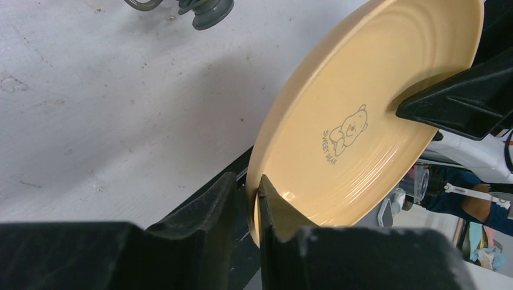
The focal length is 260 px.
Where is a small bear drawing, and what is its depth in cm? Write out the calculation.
Location: (346, 132)
Opposite edges: (333, 145), (367, 114)
Size in pixels = √((367 − 333)² + (145 − 114)²) = 46 px
Actual size ≈ 3.5 cm
Depth = focal length × actual size ÷ size in pixels = 260 × 3.5 ÷ 46 = 19.8 cm
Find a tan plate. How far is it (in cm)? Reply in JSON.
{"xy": [337, 150], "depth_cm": 19.4}
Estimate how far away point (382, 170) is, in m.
0.231
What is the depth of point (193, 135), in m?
0.255
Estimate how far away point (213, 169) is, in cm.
28.1
